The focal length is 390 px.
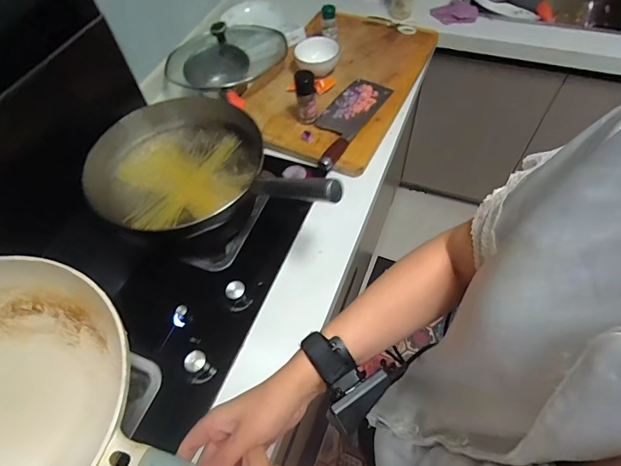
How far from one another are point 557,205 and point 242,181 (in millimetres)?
565

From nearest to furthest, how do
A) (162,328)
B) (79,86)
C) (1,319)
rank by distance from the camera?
(1,319) < (162,328) < (79,86)

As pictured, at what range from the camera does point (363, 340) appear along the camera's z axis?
1.260ft

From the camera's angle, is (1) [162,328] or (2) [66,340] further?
(1) [162,328]

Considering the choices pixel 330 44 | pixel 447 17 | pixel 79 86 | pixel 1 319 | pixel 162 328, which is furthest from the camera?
pixel 447 17

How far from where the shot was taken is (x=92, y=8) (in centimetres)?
68.3

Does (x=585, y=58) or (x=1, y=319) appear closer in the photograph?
(x=1, y=319)

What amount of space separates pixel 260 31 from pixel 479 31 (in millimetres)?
580

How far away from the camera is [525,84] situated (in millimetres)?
1170

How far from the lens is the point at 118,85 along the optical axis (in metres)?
0.809

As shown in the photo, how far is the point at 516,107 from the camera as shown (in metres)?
1.265

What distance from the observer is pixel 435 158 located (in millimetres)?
1523

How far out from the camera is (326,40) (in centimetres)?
92.7

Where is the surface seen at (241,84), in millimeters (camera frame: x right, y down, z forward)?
(-160, -346, 907)

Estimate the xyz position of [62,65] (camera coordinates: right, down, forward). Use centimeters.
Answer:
(-47.0, -31.8, 73.7)

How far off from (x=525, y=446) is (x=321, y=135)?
75.0cm

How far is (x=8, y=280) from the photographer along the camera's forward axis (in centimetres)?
46.0

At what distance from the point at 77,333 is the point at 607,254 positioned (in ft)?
1.754

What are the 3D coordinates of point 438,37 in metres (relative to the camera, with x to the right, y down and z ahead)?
(0.340, -0.519, 1.032)

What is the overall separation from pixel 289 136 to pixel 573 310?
2.441 ft

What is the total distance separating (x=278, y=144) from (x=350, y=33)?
0.398 metres

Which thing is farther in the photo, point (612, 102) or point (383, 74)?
point (612, 102)

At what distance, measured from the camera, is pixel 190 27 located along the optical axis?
98.4 centimetres
